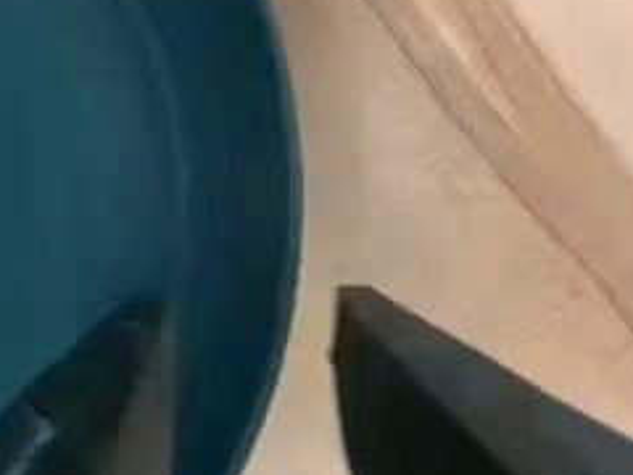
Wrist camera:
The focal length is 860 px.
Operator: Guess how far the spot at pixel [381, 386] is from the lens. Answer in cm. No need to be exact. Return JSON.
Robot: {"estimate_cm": 8}
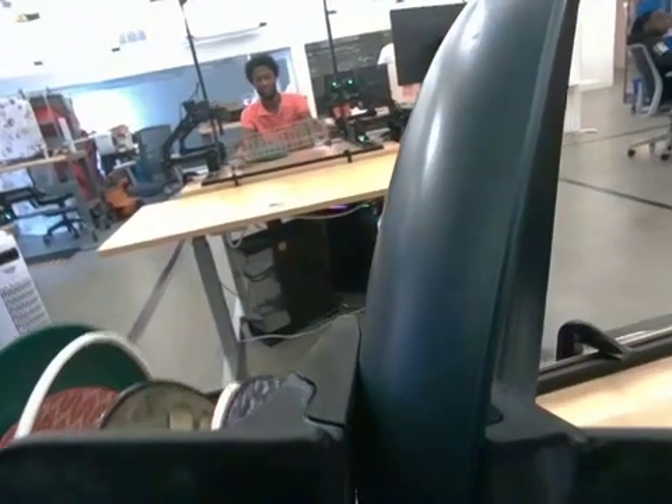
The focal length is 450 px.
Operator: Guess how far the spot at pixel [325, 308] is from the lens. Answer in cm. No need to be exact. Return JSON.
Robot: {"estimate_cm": 253}
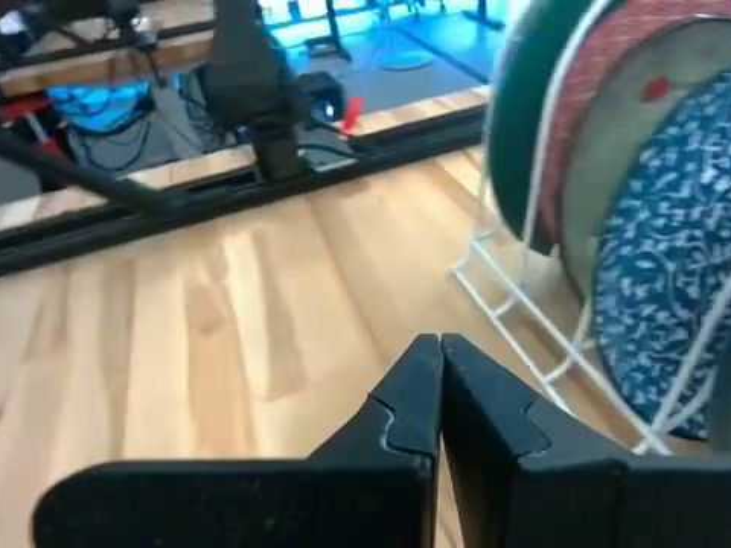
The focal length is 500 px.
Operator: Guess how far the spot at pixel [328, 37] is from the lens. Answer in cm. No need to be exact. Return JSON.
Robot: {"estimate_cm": 412}
